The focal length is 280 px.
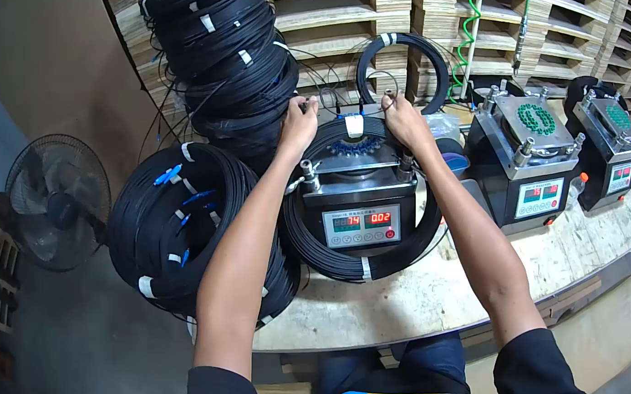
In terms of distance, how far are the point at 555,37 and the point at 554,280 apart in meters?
1.132

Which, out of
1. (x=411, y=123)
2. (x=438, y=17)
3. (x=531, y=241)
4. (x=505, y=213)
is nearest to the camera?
(x=411, y=123)

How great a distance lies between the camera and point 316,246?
21.13 inches

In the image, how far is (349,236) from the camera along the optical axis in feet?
1.843

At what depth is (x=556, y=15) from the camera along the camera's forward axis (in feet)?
1.982

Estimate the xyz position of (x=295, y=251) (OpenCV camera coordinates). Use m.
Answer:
(-0.042, 0.111, 0.562)

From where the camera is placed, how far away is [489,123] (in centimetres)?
55.3

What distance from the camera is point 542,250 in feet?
1.859

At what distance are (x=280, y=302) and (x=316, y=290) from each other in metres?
0.092

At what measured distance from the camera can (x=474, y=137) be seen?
0.669m

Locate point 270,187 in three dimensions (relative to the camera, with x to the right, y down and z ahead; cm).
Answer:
(-6.2, -1.3, 38.2)

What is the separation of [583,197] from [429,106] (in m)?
0.642

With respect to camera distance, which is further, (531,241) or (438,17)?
(438,17)

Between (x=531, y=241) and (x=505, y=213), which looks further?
(x=531, y=241)

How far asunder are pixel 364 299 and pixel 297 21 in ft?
2.734

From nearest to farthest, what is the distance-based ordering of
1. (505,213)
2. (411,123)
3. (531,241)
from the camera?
1. (411,123)
2. (505,213)
3. (531,241)

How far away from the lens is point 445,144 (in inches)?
27.01

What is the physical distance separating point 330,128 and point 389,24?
57.4cm

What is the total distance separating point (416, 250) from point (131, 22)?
3.734 feet

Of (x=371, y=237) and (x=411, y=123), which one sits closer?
(x=411, y=123)

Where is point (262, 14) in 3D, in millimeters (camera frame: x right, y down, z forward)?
(-144, -439, 570)

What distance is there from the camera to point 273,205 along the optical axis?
0.382m

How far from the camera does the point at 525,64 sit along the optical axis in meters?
0.823
